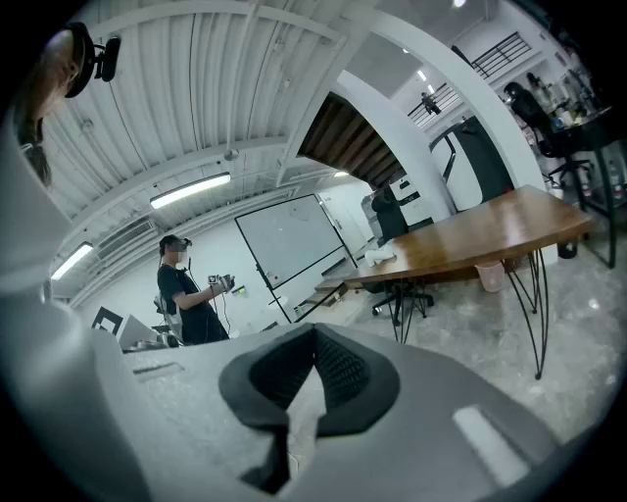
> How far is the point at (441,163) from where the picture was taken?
1.17 meters.
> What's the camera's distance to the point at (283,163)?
2.48 meters.
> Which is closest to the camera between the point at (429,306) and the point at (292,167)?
The point at (429,306).
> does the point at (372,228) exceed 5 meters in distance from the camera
No.
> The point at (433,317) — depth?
0.97 meters.
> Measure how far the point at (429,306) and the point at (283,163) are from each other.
3.01 meters.
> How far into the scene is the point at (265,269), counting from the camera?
1.49 meters.
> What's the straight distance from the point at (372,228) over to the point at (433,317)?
2.13 meters.
